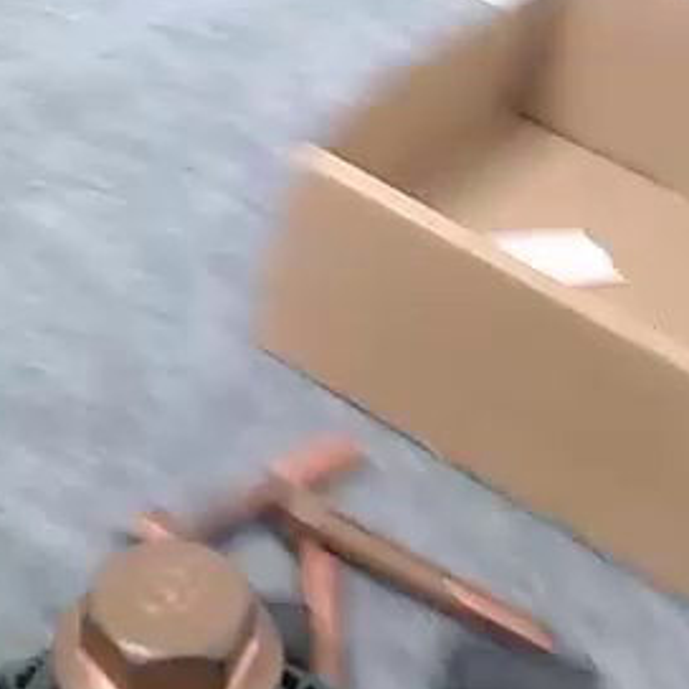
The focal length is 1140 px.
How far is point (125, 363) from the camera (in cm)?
32.7
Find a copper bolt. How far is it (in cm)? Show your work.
Location: (312, 520)
Edge pixels: (283, 504), (549, 652)
Size in pixels = √((549 - 283)² + (652 - 504)²) = 304 px
Real size ≈ 7.5 cm
Distance from the camera = focal length · real size / size in pixels = 1140 · 7.5 / 304 = 28.1 cm
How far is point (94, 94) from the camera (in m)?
0.407
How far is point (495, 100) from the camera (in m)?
0.421
